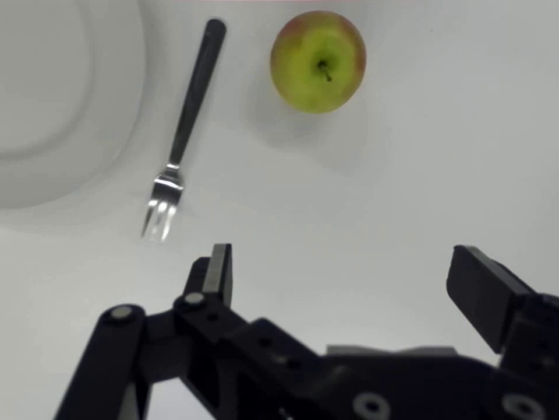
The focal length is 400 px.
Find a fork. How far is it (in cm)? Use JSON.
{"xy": [169, 181], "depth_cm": 35.1}
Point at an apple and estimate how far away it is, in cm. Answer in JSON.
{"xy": [319, 53], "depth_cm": 25.9}
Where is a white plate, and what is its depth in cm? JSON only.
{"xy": [18, 72], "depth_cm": 31.0}
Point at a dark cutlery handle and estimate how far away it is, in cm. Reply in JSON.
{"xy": [215, 30], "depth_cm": 30.9}
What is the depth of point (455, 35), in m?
0.318
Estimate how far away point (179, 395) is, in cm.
43.9
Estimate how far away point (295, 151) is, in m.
0.347
